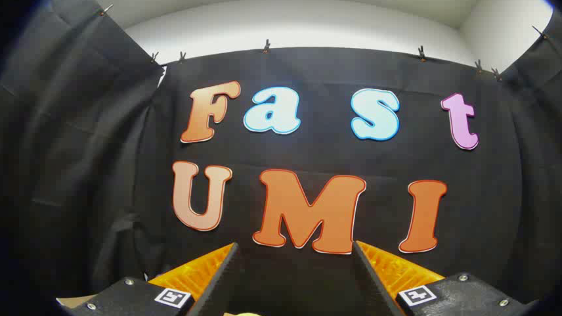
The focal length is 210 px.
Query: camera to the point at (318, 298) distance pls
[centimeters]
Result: ~62.0 centimeters
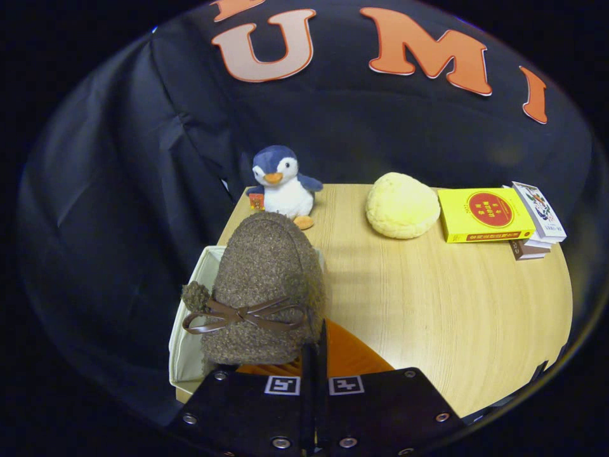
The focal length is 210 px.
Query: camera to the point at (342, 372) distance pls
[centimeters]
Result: ~7.3 centimeters
